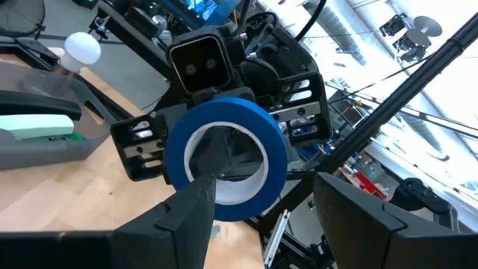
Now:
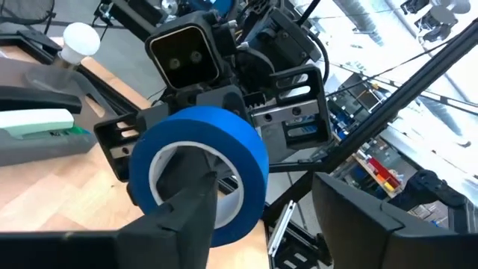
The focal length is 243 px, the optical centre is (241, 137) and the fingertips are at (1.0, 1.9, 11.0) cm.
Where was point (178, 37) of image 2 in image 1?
[195, 46]
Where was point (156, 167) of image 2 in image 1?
[191, 146]
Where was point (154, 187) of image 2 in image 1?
[188, 164]
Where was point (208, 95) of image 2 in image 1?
[225, 94]
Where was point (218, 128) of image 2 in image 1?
[250, 109]
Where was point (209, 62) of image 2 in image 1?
[222, 68]
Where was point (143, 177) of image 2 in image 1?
[177, 157]
